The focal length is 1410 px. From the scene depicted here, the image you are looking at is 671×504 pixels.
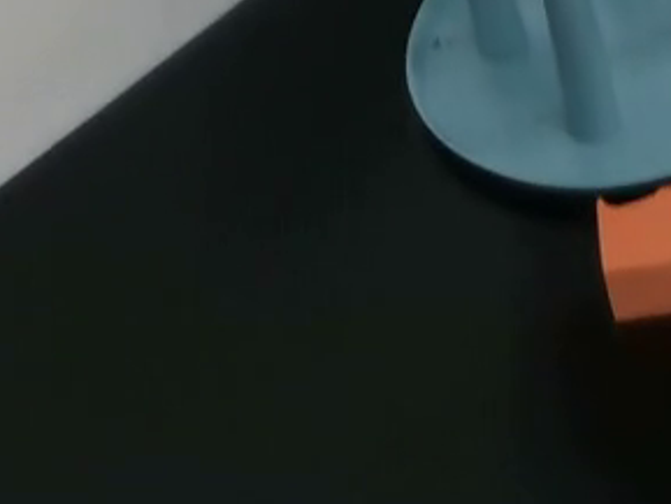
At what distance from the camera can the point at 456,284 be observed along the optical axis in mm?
598

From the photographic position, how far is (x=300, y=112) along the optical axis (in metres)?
0.693

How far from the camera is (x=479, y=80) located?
2.210ft

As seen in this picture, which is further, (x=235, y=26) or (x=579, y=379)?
(x=235, y=26)

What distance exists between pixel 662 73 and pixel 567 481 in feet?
0.729

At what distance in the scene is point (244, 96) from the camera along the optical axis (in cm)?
71.1

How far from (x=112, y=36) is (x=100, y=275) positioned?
13.3 cm

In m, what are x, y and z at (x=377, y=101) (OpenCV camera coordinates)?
(0.020, -0.073, 0.684)

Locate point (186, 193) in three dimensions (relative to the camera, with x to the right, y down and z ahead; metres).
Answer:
(-0.070, -0.027, 0.677)

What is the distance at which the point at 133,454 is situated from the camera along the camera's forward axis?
588 millimetres

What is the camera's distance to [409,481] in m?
0.541

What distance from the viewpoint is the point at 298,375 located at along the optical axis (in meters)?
0.590

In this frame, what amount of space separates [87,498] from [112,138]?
0.680 ft

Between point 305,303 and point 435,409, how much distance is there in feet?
0.284

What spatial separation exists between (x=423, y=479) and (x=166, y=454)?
11.1 centimetres

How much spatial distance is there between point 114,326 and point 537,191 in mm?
196

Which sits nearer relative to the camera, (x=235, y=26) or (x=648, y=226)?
(x=648, y=226)

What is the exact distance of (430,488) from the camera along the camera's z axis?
53.7 centimetres

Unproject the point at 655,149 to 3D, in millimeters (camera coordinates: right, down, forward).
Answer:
(141, -45, 616)

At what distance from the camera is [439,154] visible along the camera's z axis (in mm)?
649
